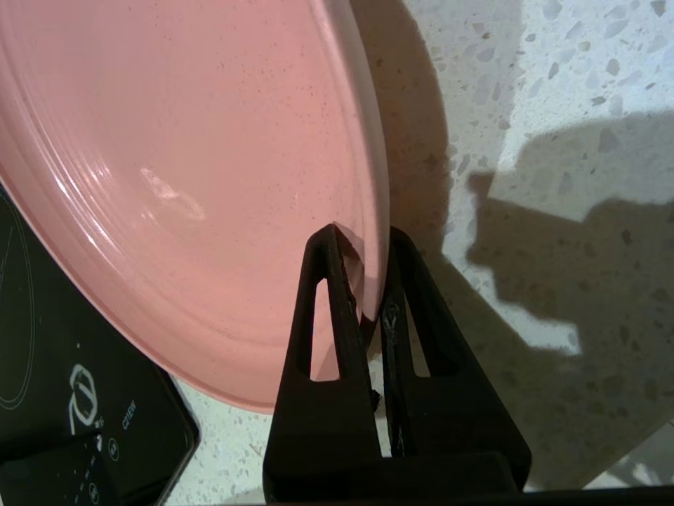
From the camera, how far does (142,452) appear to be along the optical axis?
0.854ft

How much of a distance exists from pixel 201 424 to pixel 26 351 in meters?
0.243

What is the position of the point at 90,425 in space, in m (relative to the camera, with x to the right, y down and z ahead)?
(-0.166, 0.116, 0.303)

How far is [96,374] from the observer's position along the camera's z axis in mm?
292

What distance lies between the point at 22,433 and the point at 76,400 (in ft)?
0.453

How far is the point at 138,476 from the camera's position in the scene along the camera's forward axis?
0.266 m

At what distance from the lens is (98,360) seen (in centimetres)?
28.9

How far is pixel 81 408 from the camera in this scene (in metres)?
0.312

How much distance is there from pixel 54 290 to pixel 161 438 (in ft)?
0.514

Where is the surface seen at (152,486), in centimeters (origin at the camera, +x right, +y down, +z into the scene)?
(-10.5, 13.3, 25.6)

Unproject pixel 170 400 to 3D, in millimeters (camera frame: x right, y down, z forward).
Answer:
(-87, 77, 237)

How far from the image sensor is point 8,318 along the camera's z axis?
411 millimetres

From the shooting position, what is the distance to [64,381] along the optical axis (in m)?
0.328

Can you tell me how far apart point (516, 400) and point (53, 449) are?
1.199 feet

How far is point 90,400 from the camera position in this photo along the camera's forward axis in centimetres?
30.1

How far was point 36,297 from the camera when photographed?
35.6 cm
